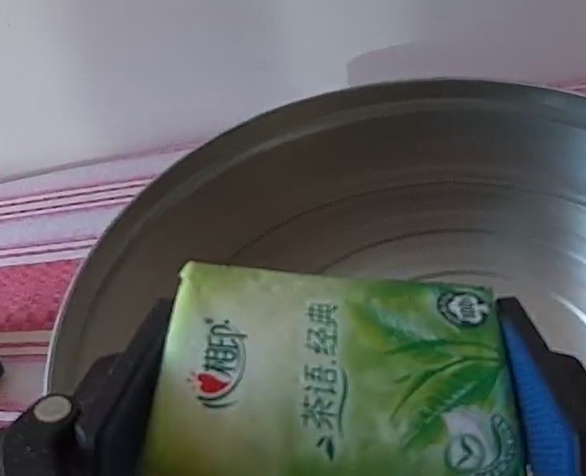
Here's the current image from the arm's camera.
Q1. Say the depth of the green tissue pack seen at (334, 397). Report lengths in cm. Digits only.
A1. 8.8

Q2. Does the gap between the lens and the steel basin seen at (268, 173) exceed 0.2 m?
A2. Yes.

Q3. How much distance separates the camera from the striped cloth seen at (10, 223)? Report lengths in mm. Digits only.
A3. 319

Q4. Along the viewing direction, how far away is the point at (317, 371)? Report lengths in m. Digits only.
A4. 0.090

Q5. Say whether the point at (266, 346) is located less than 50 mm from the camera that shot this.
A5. No.

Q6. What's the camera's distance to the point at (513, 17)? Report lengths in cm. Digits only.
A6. 32.9

